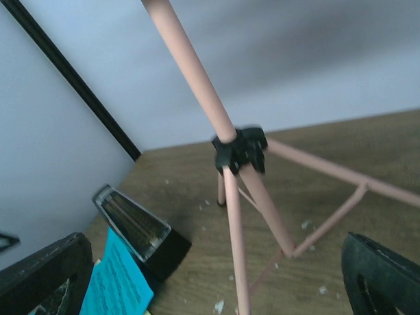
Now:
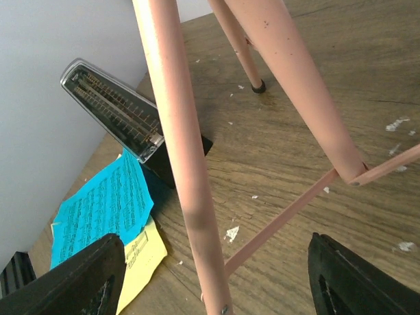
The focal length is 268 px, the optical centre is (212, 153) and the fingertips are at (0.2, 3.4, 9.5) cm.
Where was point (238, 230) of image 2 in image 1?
[223, 303]
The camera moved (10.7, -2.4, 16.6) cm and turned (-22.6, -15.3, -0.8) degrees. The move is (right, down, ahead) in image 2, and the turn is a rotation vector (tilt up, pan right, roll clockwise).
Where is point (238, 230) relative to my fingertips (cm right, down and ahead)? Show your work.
Same point in image 1: (223, 303)
Lens distortion: small
Without the rotation = (223, 303) rotated by (22.6, 15.3, 0.8) degrees = (291, 188)
Disparity in x = 291 − 238 = 53 px
Pixels from centre = 291 − 212 = 79 px
Depth = (focal length × move right − pixels from centre × move ahead) ÷ disparity = (268 × 10.7 − 79 × 16.6) ÷ 53 = (2867.6 − 1311.4) ÷ 53 = 1556.2 ÷ 53 = 29.4 cm
Right of the camera = (x − centre x) × depth ÷ focal length = (238 − 212) × 29.4 ÷ 268 = 2.9 cm
Down from the camera = (y − centre y) × depth ÷ focal length = (230 − 153) × 29.4 ÷ 268 = 8.4 cm
Offset = (right, down, depth) − fingertips = (2.9, 8.4, 29.4) − (0.2, 3.4, 9.5) = (2.7, 5.0, 19.9) cm
Between the fingers? no
